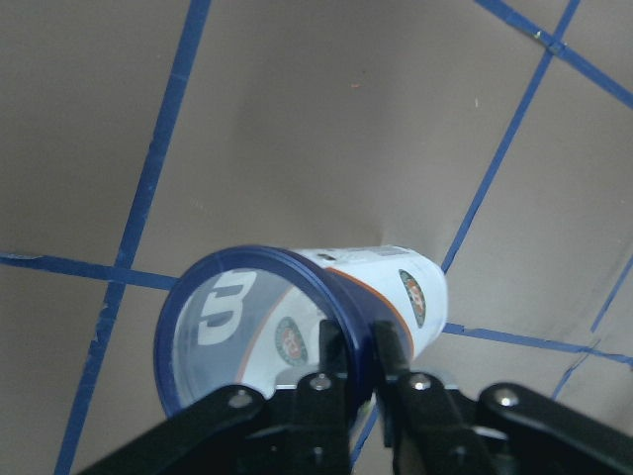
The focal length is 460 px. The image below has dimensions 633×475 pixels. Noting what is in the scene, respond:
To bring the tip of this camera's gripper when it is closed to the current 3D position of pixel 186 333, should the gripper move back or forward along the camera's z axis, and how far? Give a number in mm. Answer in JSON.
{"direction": "forward", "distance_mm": 29}

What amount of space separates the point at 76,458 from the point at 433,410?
0.310 m

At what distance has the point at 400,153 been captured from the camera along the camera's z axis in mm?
324

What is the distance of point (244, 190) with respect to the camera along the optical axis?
0.950 ft

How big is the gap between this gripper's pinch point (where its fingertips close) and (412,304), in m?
0.061

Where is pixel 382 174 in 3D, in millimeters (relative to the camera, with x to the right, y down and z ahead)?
(40, -43, 325)

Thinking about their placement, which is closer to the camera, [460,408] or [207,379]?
[460,408]

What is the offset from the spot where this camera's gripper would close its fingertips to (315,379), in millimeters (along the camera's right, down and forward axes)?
(-14, -3, -44)

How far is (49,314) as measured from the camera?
0.271m

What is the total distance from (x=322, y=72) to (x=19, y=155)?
0.172m

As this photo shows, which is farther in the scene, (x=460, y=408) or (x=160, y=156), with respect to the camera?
(x=160, y=156)

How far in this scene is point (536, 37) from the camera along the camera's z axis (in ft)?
1.088

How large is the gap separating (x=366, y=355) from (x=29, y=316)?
22.2 centimetres

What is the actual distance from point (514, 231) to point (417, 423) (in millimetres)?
338

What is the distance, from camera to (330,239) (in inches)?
12.95

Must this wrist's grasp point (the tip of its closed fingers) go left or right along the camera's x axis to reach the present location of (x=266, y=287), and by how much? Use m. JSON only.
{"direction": "left", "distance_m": 0.038}

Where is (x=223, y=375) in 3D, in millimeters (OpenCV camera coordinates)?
(-45, 62, 204)

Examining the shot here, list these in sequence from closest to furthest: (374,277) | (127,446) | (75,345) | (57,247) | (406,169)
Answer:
(127,446) < (374,277) < (57,247) < (75,345) < (406,169)

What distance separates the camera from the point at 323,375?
11.7cm

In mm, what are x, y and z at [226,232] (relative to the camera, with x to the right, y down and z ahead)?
(-62, -2, 295)

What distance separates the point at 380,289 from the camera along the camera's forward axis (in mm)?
189

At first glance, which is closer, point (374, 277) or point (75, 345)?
point (374, 277)

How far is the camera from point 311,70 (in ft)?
0.910

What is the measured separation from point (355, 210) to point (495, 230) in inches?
5.40

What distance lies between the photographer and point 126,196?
0.263m

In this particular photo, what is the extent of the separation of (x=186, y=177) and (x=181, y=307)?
0.112 metres

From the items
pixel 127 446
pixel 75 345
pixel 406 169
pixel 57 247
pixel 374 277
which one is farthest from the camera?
pixel 406 169
